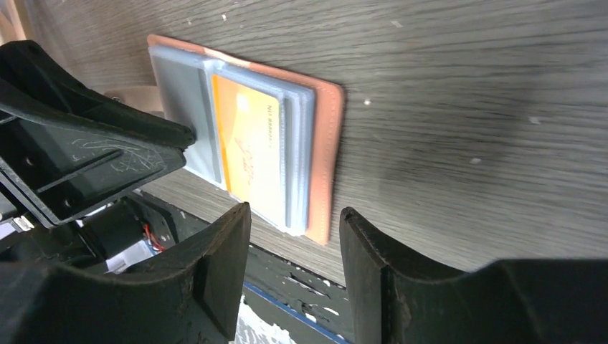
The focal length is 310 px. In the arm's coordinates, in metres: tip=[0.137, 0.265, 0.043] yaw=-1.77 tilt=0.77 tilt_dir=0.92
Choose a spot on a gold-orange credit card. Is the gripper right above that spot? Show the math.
Gold-orange credit card: pixel (247, 111)
Going straight down, the gripper lands at: (328, 188)
Offset right in the image ~ -0.049 m
Offset up in the image ~ 0.035 m
Image right, in the arm's axes = (cos(yaw), sin(yaw)) = (cos(-1.77), sin(-1.77)) = (-0.198, -0.980)
Image up, in the arm's axes = (-sin(yaw), cos(yaw)) = (0.980, -0.198)
Move = offset right * image right + offset up * image up = -0.049 * (-0.198, -0.980) + 0.035 * (0.980, -0.198) = (0.044, 0.041) m
New position = tip + move = (0.137, 0.265) + (0.044, 0.041) = (0.181, 0.306) m
Distance to move = sqrt(0.044**2 + 0.041**2) = 0.060 m
Lined up (within 0.02 m)? 0.060 >= 0.02, so no
